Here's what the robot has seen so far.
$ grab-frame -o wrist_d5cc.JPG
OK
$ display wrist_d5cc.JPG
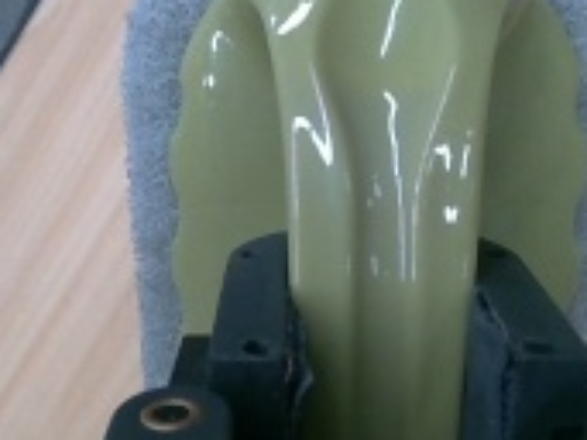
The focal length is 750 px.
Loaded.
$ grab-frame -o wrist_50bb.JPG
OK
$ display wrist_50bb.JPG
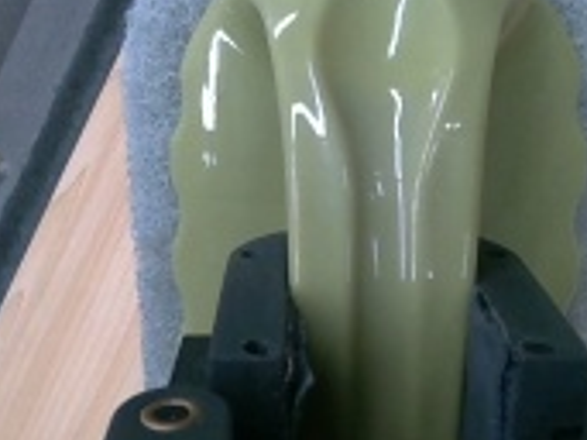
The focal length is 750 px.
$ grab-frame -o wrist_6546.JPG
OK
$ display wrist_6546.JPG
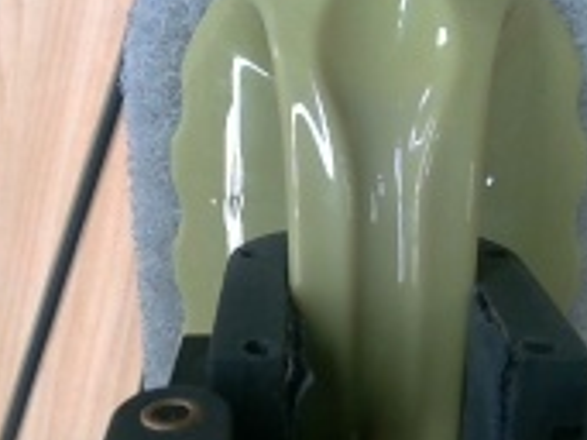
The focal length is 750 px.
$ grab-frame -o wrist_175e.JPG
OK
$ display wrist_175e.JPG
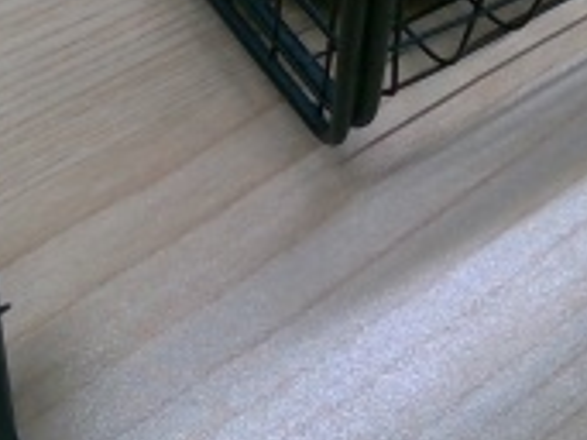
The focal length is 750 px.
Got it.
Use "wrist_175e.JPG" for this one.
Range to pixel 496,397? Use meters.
0.098 m.
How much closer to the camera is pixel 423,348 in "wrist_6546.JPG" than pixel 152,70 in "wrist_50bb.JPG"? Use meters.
0.028 m.
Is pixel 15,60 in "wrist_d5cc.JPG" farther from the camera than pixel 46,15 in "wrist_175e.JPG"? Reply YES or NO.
YES.
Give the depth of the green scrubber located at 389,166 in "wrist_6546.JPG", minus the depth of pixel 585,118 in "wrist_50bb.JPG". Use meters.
-0.024 m.
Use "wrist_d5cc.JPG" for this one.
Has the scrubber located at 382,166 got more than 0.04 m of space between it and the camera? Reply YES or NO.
YES.
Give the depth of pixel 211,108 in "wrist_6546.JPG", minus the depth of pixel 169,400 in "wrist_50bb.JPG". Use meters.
0.031 m.
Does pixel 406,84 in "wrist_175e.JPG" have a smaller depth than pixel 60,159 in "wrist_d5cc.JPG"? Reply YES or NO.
YES.
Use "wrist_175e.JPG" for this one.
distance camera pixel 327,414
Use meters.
0.097 m.
